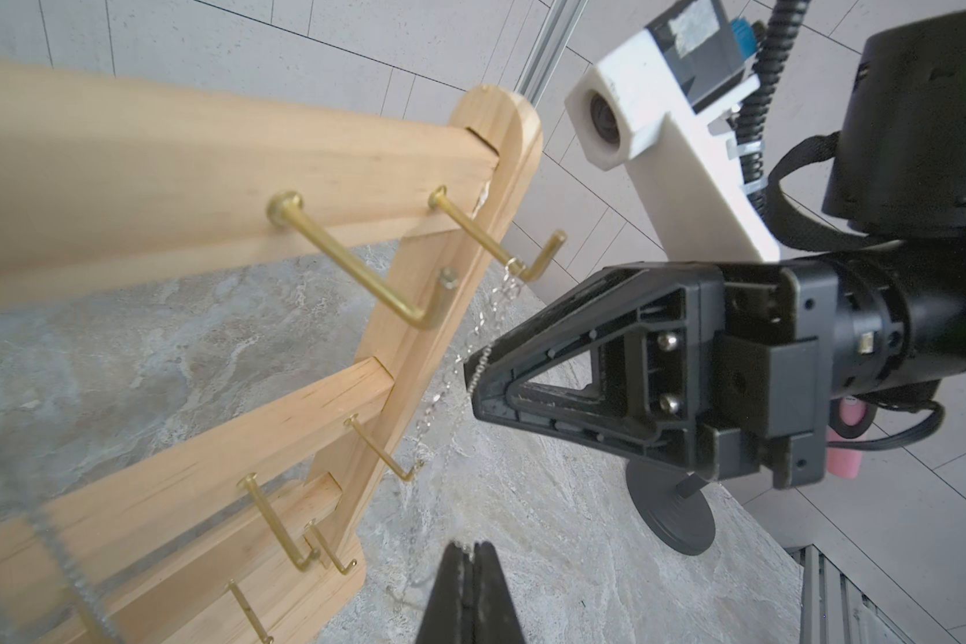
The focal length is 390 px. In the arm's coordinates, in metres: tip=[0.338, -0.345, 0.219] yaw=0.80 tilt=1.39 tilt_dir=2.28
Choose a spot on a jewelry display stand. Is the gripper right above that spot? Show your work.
Jewelry display stand: pixel (175, 152)
Spot straight below the gripper: below the picture
Gap right in the picture: about -0.073 m
Gap up in the picture: about 0.014 m
Picture right, in the arm's axes = (cos(yaw), sin(yaw)) = (cos(0.80), sin(0.80)) = (0.697, 0.717)
Picture up, in the arm's axes = (-sin(yaw), cos(yaw)) = (-0.717, 0.697)
Move = gap right * picture right + gap up * picture up = -0.073 * (0.697, 0.717) + 0.014 * (-0.717, 0.697) = (-0.061, -0.043) m
Target = tip + move = (0.338, -0.345) + (-0.061, -0.043) = (0.277, -0.388) m
Length of the move = sqrt((-0.061)^2 + (-0.043)^2) = 0.075 m
Lined up (within 0.02 m)? 0.075 >= 0.02, so no
